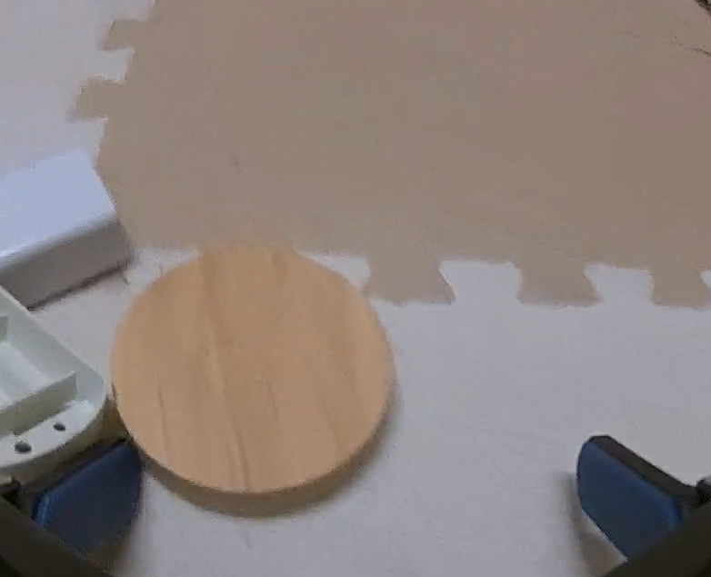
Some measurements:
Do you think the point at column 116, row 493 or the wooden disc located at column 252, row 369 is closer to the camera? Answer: the point at column 116, row 493
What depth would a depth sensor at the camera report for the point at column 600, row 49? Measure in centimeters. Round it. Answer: 30 cm
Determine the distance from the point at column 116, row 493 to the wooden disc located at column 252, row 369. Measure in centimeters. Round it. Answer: 4 cm
